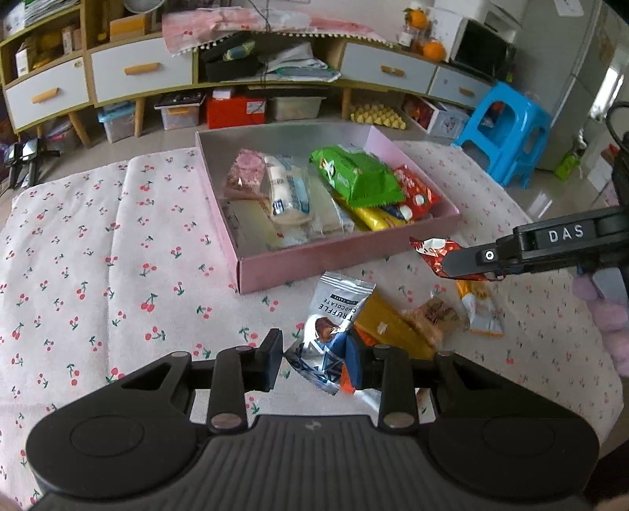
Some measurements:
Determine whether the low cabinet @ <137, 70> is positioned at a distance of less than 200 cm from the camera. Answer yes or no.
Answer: yes
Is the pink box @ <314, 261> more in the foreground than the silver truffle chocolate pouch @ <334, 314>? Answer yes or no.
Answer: no
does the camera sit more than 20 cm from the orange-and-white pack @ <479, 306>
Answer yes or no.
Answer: yes
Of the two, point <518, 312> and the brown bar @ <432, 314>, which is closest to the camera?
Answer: the brown bar @ <432, 314>
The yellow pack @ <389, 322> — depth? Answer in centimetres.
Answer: around 22.9 cm
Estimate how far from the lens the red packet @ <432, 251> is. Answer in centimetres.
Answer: around 20.5 cm
